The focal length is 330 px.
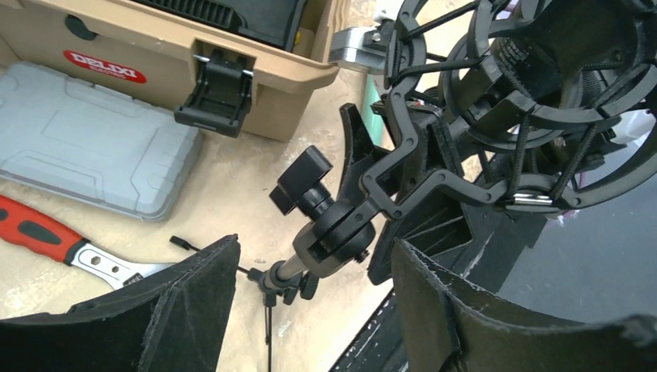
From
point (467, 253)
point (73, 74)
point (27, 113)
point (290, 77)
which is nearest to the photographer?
point (290, 77)

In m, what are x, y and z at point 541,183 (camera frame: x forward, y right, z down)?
(0.104, 0.065, -0.002)

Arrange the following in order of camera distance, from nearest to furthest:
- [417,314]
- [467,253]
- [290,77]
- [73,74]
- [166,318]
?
[166,318], [417,314], [290,77], [73,74], [467,253]

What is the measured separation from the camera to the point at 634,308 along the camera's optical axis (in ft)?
1.66

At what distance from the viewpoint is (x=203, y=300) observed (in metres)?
0.10

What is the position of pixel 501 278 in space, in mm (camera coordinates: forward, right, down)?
(457, 232, 124)

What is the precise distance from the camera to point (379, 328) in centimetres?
39.6

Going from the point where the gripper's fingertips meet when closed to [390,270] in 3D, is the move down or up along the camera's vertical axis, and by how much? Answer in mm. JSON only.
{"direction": "down", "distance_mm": 34}

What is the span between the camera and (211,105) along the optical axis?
11.53 inches

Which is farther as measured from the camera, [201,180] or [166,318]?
[201,180]

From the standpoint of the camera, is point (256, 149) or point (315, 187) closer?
point (315, 187)

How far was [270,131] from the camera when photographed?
41.4 centimetres

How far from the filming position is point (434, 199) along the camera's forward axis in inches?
8.85

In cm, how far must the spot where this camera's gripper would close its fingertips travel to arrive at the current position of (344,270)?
27.4

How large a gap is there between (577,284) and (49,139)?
69.1 cm

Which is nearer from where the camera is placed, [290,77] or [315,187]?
[315,187]

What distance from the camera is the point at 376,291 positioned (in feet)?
1.36

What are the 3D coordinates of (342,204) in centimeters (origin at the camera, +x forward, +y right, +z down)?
(10.2, 0.3, 0.5)

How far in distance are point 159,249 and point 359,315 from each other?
0.788 feet

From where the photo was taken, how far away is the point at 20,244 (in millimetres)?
319

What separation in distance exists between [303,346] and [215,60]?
30.4 centimetres

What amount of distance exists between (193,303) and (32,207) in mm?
368

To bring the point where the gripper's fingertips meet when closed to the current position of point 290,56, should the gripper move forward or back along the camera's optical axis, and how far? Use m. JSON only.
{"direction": "forward", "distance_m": 0.129}

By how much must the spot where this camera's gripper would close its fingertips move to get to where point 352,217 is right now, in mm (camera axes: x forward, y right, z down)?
(-48, 13, -16)

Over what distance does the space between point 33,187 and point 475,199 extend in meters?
0.43

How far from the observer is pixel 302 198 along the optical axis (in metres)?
0.10

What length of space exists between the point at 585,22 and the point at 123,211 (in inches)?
15.17
